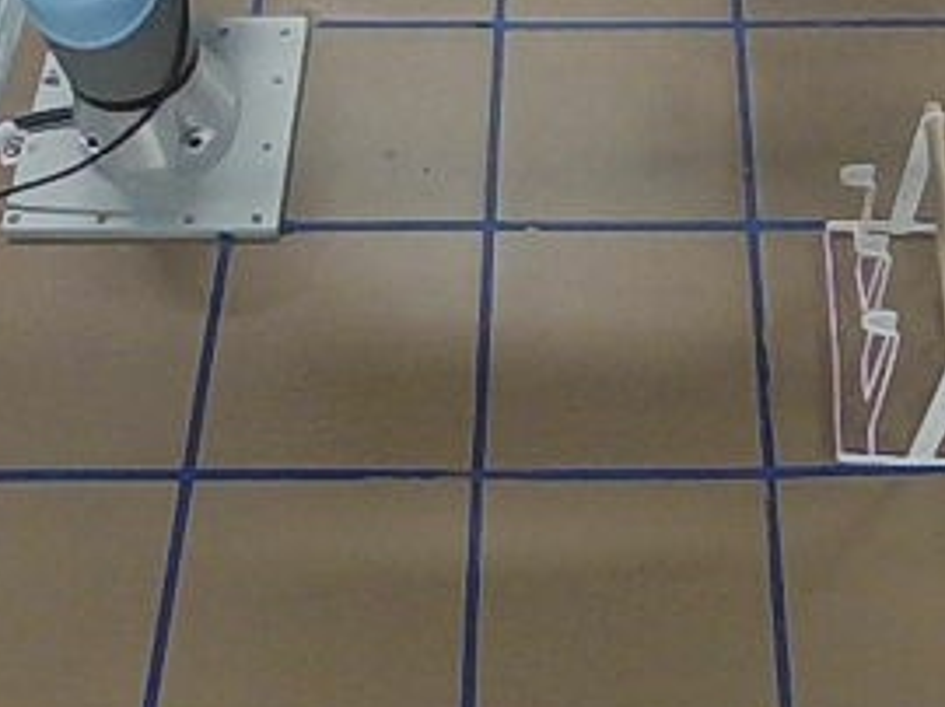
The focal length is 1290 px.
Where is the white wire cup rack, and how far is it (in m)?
(918, 344), 1.115 m
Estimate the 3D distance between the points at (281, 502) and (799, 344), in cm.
45.5
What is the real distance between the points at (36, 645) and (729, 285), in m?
0.63
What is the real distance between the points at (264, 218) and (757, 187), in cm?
45.4
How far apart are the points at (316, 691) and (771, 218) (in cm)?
56.1
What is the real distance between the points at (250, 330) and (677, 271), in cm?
37.9
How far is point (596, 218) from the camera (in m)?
1.19
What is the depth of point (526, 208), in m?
1.19
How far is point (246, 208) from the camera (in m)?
1.18
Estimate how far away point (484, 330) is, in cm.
112.9
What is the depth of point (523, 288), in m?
1.15
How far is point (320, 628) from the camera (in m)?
1.00
